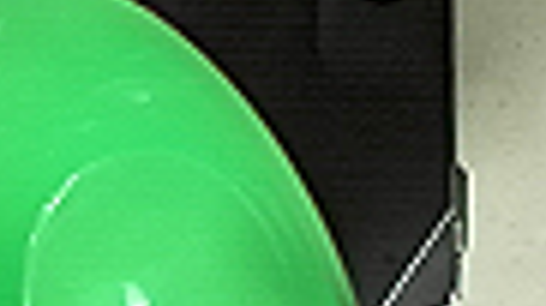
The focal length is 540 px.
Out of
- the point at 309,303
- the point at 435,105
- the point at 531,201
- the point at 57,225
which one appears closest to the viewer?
the point at 309,303

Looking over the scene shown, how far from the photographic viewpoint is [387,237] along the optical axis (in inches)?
15.35

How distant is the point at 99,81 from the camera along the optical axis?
15.8cm

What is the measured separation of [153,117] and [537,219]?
2.039 feet

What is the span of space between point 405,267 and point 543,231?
362mm

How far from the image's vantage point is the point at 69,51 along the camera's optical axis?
153 mm

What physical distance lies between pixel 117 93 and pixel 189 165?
0.030 m

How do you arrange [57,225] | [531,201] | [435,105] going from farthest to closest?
[531,201], [435,105], [57,225]

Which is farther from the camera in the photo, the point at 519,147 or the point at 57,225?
the point at 519,147

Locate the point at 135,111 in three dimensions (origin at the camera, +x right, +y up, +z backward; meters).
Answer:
(-0.041, 0.013, -0.161)

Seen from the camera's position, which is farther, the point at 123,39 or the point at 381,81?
the point at 381,81

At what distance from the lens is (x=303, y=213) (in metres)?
0.131

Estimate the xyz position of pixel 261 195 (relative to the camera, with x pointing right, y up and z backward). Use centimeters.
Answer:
(-0.3, -1.1, -14.3)

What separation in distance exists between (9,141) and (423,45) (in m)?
0.325

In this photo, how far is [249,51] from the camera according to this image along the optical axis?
17.30 inches

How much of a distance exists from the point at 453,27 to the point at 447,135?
85mm

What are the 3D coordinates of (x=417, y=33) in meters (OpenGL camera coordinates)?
(0.109, 0.091, -0.416)

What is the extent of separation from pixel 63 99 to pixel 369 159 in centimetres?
27.8

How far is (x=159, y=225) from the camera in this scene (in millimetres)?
163

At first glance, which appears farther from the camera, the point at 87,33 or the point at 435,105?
the point at 435,105

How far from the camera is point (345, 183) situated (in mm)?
404

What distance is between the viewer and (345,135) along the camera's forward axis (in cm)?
41.2

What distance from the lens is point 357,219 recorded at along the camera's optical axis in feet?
1.301
